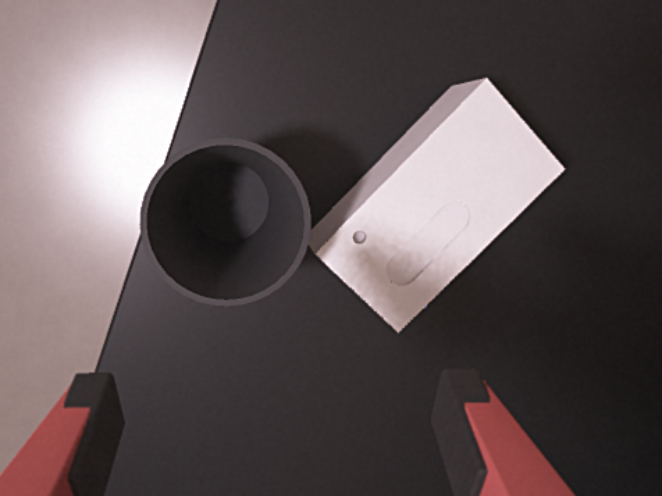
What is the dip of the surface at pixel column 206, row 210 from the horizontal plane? 0°.
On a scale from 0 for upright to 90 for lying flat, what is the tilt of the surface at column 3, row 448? 90°.
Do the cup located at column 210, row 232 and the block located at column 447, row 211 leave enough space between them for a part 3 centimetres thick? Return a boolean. False
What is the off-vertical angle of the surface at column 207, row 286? 8°.
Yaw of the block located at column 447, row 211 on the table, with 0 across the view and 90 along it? 45°.
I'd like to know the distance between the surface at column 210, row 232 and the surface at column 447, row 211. 14 centimetres.
